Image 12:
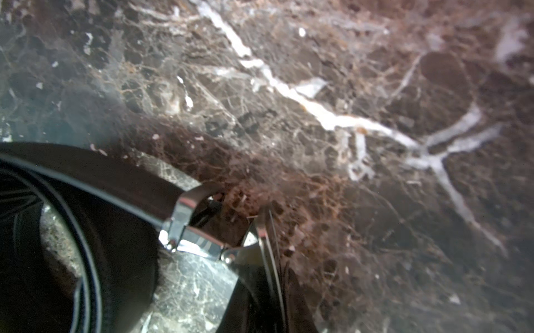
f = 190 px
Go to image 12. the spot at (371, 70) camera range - 0.08 m
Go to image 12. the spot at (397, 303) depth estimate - 0.09 m
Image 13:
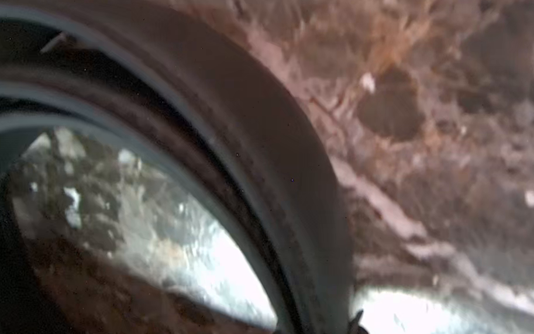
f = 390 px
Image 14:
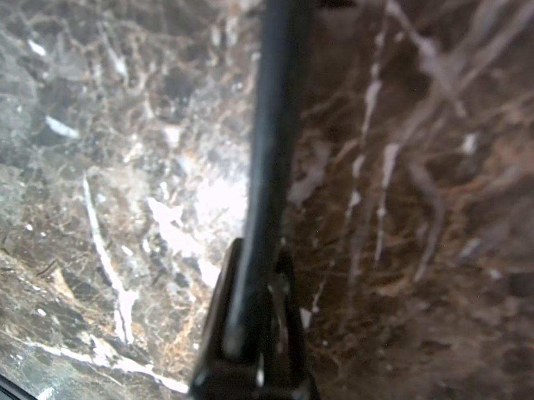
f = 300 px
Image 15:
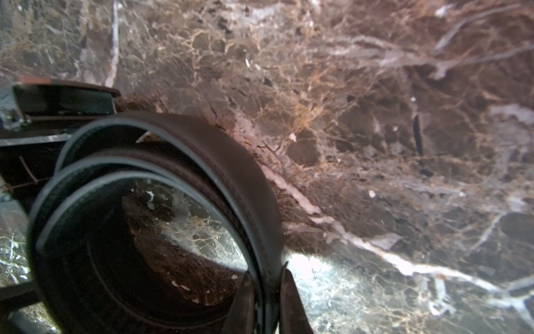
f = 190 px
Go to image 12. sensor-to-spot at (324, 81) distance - 0.09 m
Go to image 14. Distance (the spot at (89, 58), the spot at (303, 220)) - 0.07 m
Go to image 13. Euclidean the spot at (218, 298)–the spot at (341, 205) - 0.05 m
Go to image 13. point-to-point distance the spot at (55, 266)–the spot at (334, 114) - 0.11 m
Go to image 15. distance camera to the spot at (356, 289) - 0.10 m
